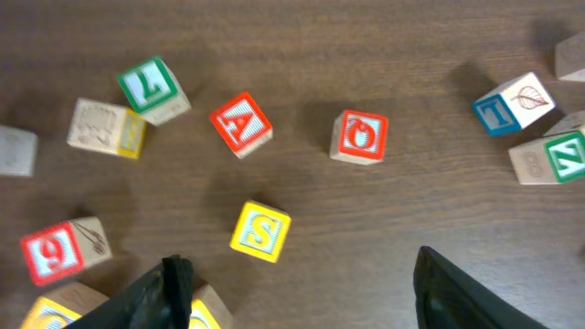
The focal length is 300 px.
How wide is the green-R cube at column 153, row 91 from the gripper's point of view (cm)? 3.2 cm
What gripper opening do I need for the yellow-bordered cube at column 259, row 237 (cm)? 3.1 cm
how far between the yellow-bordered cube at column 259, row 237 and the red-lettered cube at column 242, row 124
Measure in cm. 7.3 cm
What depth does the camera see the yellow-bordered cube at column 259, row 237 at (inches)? 7.3 in
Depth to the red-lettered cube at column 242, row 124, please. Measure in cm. 19.4 cm
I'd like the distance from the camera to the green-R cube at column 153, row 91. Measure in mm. 190 mm
